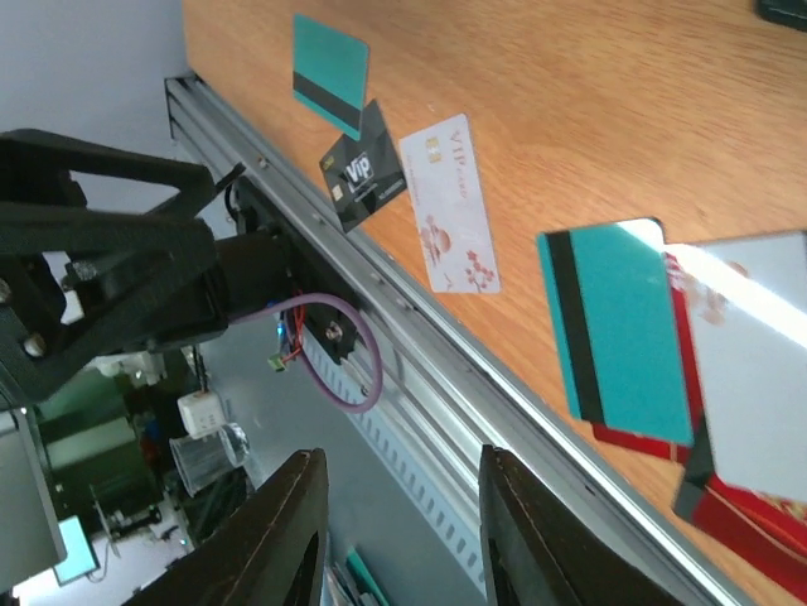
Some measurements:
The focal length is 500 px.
1. Select one: which is closer to the gripper's fingertips, the teal credit card located at 609,297 or the grey VIP card located at 362,171?
a. the teal credit card
b. the grey VIP card
a
2. Which sideways move, left or right, lines the gripper up with the white card located at 438,160?
a. left
b. right
b
3. Vertical direction only, in the image: which way is the white card located at 438,160 from the teal credit card located at 609,297, up or down?
a. up
b. down
a
